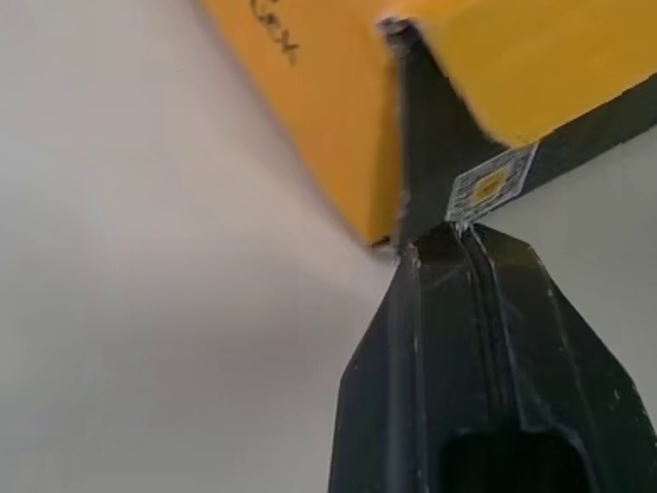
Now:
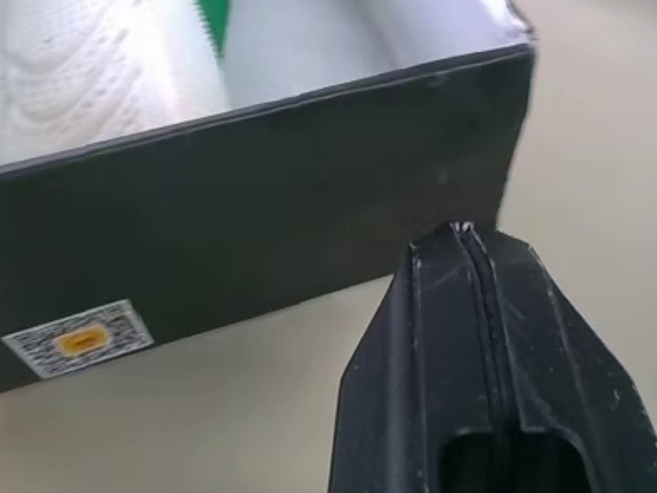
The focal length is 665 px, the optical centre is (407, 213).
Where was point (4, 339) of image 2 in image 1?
moved
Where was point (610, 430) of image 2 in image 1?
on the gripper
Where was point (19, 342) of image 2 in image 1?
moved
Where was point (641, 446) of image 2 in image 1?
on the gripper
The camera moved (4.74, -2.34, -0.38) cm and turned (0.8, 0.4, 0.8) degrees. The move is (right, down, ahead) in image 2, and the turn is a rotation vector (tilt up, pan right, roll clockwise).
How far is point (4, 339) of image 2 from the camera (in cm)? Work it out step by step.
Same point in image 1: it moved, so can't triangulate
Depth by eye ≈ 13.4 cm
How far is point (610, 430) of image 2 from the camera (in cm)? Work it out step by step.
Same point in image 1: it moves with the camera, so can't triangulate
Depth by eye ≈ 5.9 cm
